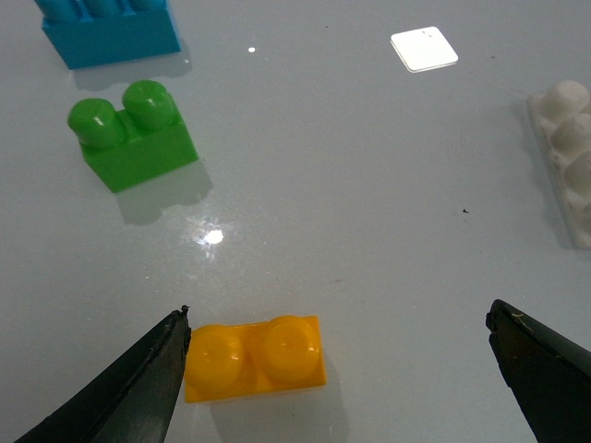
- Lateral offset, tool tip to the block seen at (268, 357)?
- About 2.0 centimeters to the left, I think.
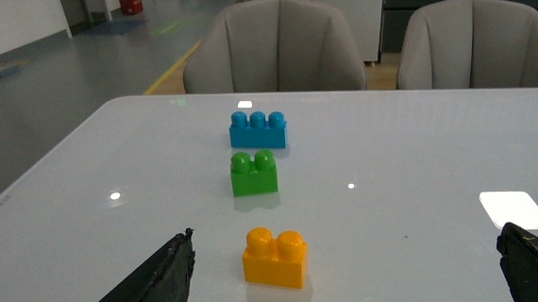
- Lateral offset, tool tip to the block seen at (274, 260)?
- About 3.7 centimeters to the left, I think.
